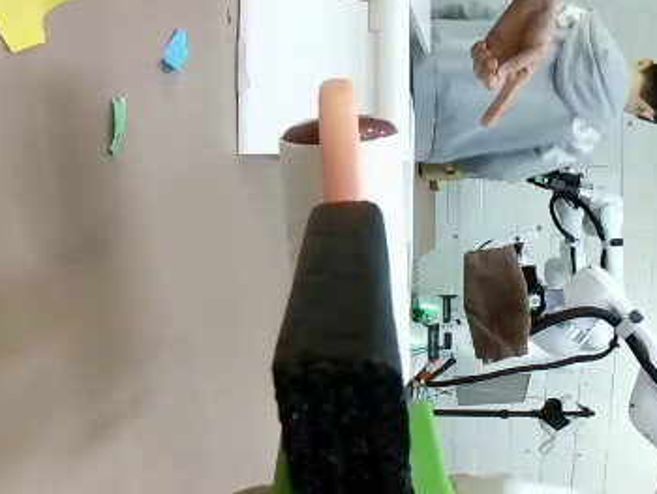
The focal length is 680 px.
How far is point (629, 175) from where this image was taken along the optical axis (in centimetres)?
396.7

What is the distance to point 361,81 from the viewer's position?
416 mm

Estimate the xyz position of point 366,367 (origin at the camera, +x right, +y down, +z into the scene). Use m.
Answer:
(0.005, 0.016, 0.090)

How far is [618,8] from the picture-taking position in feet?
12.699

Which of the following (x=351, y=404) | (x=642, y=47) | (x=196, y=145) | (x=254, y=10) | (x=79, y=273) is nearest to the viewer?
(x=351, y=404)

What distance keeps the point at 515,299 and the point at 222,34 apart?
0.669 metres

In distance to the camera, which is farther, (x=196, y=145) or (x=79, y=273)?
(x=196, y=145)

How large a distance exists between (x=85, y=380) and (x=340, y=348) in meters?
0.167

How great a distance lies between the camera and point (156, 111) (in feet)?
0.932

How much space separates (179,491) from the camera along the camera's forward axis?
0.305 metres

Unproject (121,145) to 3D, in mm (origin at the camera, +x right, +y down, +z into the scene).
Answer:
(-82, -40, 257)

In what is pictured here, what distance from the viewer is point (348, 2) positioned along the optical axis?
409mm

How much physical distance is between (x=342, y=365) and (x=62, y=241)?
6.27 inches

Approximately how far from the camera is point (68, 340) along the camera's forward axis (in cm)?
22.2

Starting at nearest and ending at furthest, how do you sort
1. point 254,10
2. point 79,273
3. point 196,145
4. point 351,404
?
point 351,404, point 79,273, point 196,145, point 254,10

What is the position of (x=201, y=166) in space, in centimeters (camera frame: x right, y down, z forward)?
(-6.4, -4.1, 33.4)

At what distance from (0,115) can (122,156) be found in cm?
7.5

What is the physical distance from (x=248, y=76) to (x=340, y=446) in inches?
12.75

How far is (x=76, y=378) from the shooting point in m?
0.224

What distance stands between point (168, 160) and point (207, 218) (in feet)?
0.170

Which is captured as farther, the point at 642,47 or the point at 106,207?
the point at 642,47

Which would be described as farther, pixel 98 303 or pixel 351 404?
pixel 98 303

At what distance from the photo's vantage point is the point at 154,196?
0.932 feet
